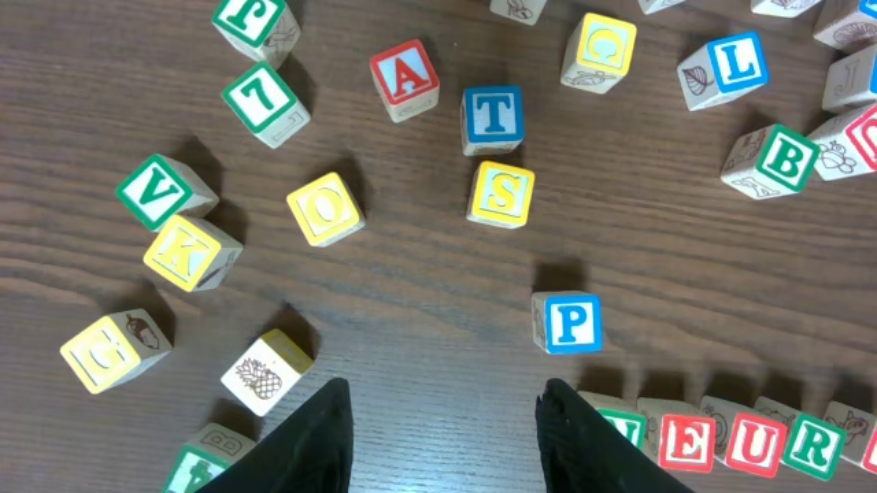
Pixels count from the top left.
Q: In the unaltered camera image, is the plain yellowish cube at (124,344) to the right or left of the gripper?
A: left
Q: Shifting the gripper to the camera's right: is that moving closer to the green cube at (162,191)?
A: no
Q: If the plain yellowish cube at (124,344) tows the pineapple block at (272,364) behind it, which way is the pair heading in the image, right or left?
A: left
Q: Of the two upright gridlines in a rule-of-thirds overlay, which one, right or left, is more distant from the green cube at (162,191)?
A: right
Q: If you spun the picture half a turn, which of the pineapple block at (272,364) or the green cube at (162,191) would sit lower in the frame?
A: the green cube
